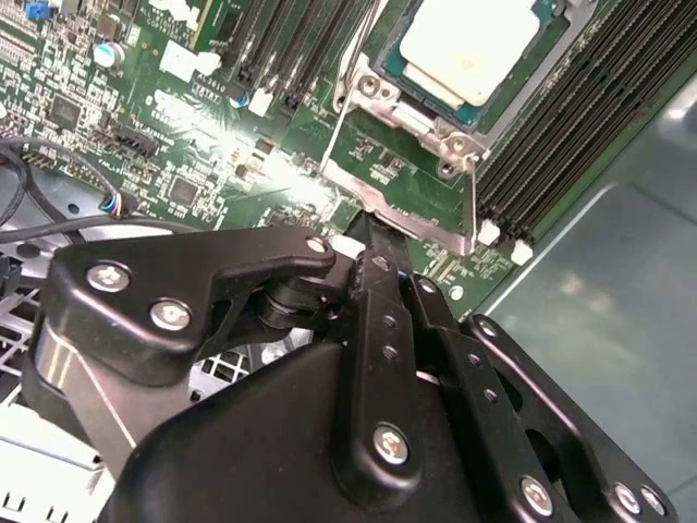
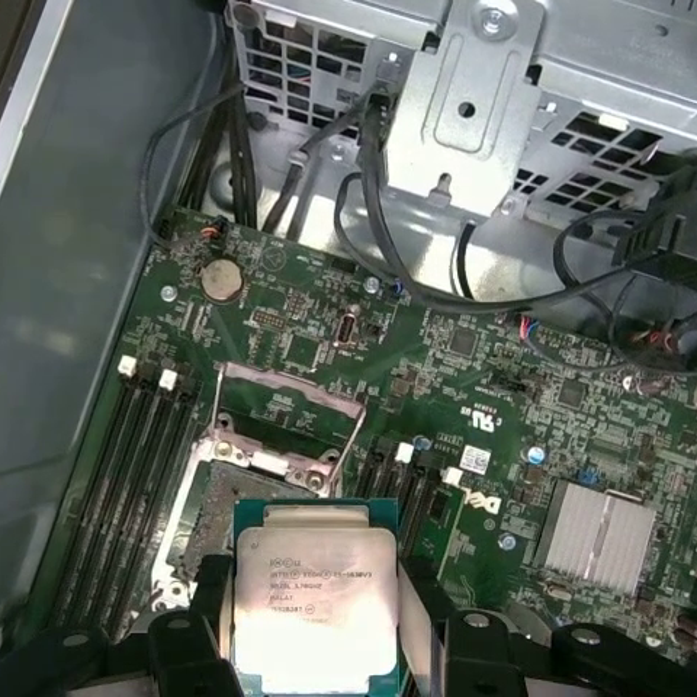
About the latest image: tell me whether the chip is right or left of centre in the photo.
right

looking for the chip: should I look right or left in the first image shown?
left

